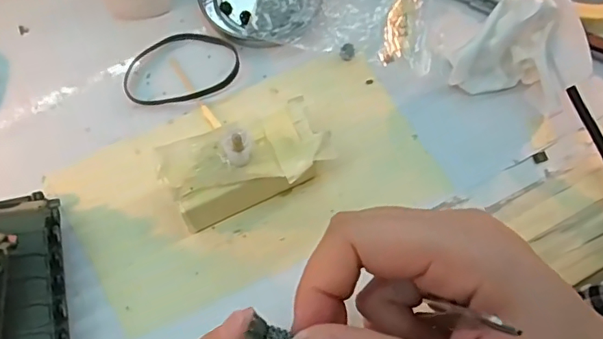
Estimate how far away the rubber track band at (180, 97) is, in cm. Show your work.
Edges: (122, 81), (239, 57)
Actual span ~ 7.2 cm
Span in the image = sqrt((239 - 122)**2 + (81 - 57)**2) = 119 px
Focal length ~ 530 px
Depth = focal length * actual span / span in the image = 530 * 7.2 / 119 = 32.1 cm
